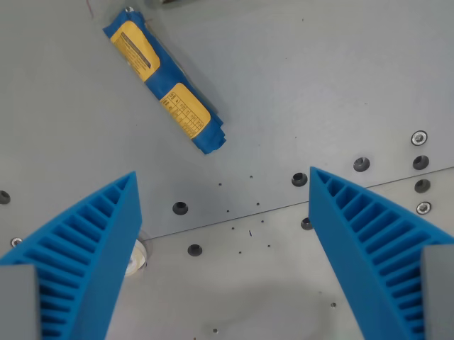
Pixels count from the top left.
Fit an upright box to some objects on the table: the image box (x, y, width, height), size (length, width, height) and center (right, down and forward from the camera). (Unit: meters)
1. blue and yellow package: [104, 8, 122, 146], [0.149, 0.035, 0.037], [-0.052, -0.084, 0.415] m

